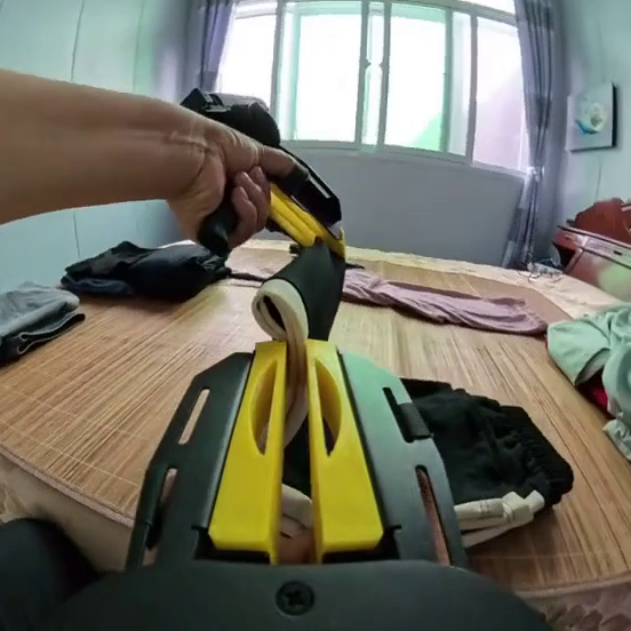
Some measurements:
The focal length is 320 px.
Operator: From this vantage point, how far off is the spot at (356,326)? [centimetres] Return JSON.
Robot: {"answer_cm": 75.3}
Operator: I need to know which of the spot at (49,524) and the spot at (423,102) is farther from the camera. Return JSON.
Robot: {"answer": "spot at (423,102)"}
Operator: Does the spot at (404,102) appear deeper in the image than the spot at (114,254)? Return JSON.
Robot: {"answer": true}
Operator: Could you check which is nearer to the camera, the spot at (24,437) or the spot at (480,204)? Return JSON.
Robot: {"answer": "spot at (24,437)"}
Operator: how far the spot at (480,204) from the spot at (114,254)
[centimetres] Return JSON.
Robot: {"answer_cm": 242.0}
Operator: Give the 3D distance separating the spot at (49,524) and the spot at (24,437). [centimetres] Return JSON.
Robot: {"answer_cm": 13.7}
